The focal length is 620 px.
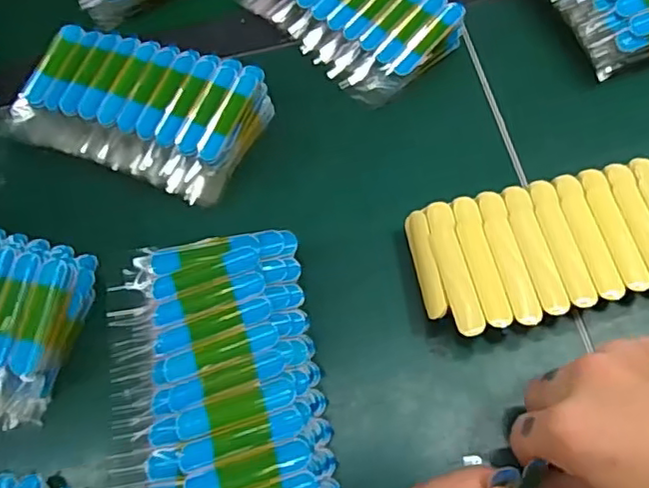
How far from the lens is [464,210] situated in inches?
13.66

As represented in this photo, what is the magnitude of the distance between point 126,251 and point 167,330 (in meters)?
0.062

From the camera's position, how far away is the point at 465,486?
276mm

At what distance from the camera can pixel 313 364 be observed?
1.181 feet

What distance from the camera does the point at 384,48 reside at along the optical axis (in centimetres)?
41.0

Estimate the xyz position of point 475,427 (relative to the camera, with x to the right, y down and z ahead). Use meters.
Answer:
(0.081, 0.097, 0.334)

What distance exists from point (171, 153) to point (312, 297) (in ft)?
0.415

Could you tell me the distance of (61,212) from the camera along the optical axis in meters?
0.415

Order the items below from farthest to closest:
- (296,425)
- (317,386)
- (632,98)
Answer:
(632,98) > (317,386) > (296,425)

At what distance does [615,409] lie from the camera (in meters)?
0.240

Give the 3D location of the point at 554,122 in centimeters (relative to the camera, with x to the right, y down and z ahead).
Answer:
(15.3, -8.1, 39.8)

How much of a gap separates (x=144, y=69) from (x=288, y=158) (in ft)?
0.362

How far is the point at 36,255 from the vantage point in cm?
36.2

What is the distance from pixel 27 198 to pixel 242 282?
0.179m

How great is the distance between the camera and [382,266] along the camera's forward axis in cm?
37.7

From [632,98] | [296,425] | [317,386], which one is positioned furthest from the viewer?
[632,98]

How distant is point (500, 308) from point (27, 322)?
0.254m

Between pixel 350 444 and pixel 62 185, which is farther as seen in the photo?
pixel 62 185

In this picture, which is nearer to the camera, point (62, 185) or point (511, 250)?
point (511, 250)

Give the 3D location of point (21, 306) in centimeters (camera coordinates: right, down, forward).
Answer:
(-16.3, 3.3, 35.7)

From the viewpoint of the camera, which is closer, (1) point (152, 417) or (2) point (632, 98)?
(1) point (152, 417)

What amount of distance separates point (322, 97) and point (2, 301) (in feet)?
0.748

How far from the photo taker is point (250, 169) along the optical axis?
417mm
